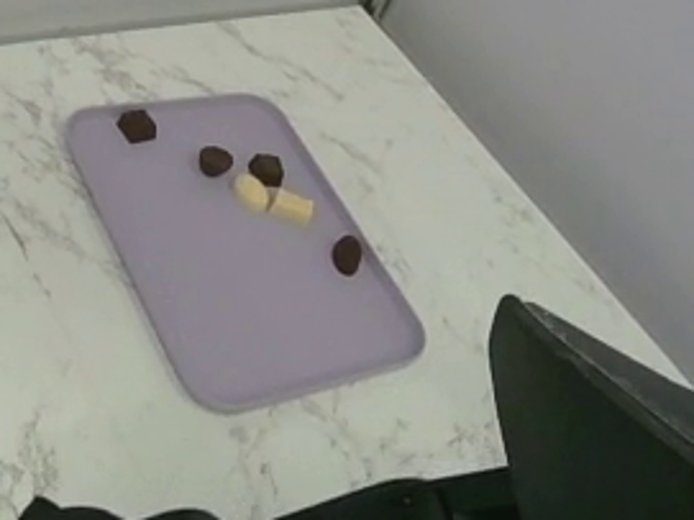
I need to know if the point at (434, 37) is closer than 2.4 m to the camera.
Yes

Find the depth of the point at (341, 1).
Depth: 1.152 m.

What's the z-distance of the point at (341, 195) from the camera?
I'd say 0.919 m.

Can you tell me whether the point at (144, 406) or the point at (165, 119) is closer to the camera?
The point at (144, 406), I think.

Which is further off, the point at (270, 498) or the point at (426, 98)?
Probably the point at (426, 98).

I want to know how far the point at (341, 1) is from the point at (144, 406).
Close to 0.625 m.

